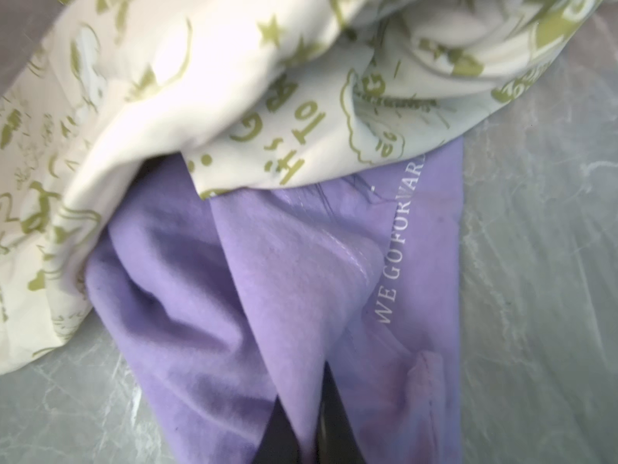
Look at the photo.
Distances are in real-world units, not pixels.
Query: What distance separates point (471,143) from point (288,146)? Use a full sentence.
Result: The distance from point (471,143) to point (288,146) is 13.7cm.
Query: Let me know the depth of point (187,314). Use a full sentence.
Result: The range from the camera to point (187,314) is 10.2cm.
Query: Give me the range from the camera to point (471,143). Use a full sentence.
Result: The camera is separated from point (471,143) by 17.0cm.
